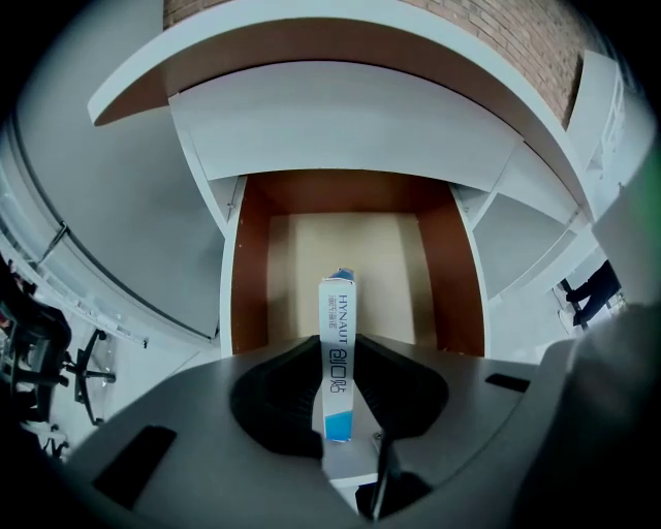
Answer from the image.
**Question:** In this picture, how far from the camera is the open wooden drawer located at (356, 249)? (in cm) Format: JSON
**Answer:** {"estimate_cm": 25.6}

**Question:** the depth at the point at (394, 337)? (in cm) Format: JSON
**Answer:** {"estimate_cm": 22.0}

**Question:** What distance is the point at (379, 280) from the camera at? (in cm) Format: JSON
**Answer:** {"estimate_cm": 24.3}

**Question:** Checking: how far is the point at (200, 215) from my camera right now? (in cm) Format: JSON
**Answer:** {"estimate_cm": 53.2}

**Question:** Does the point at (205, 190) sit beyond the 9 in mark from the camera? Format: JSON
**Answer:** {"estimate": false}

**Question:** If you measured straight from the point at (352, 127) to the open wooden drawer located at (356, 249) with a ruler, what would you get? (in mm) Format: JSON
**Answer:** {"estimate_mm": 184}

